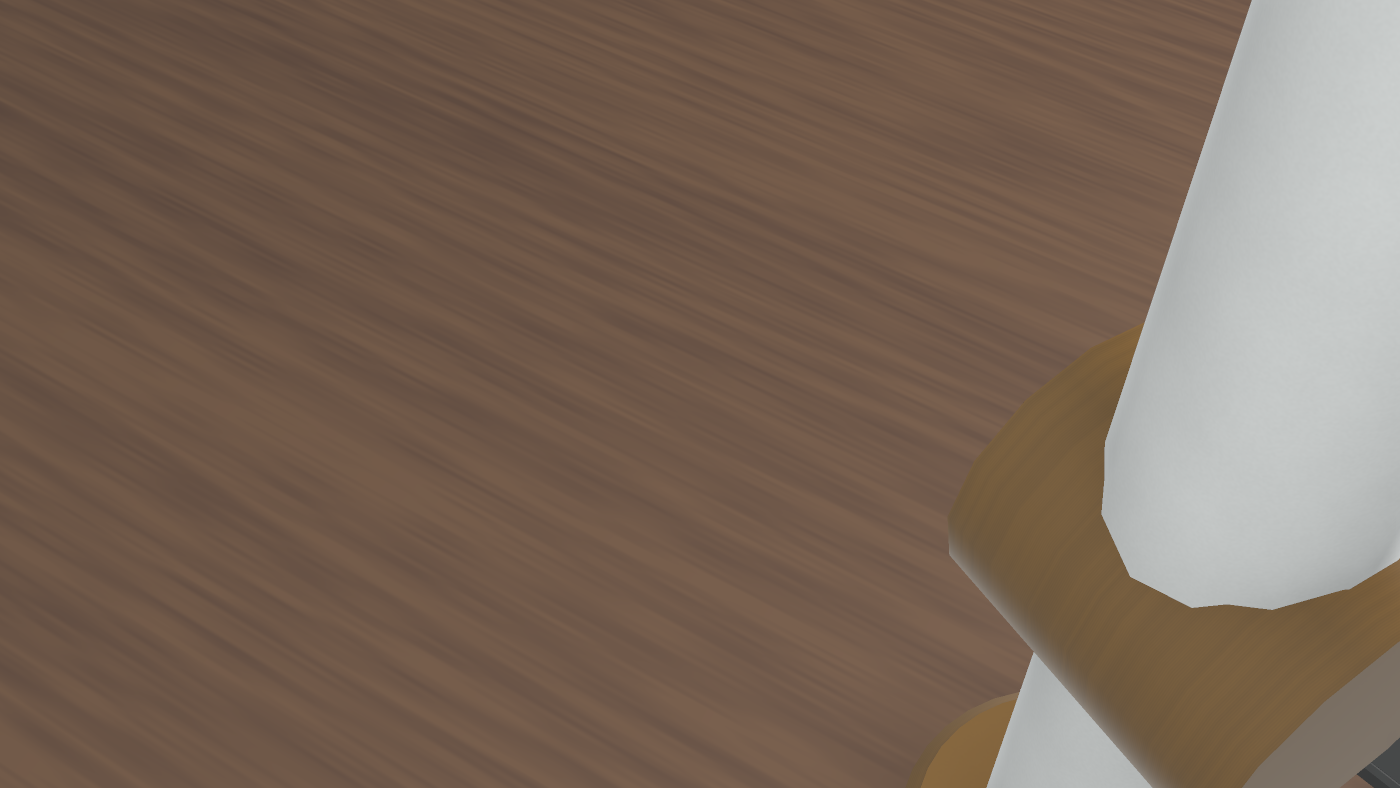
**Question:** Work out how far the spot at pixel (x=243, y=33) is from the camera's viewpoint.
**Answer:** 709 mm

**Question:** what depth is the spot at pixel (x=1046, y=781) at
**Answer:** 373 mm

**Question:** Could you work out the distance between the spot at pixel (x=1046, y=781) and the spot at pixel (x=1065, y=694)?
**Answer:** 32 mm

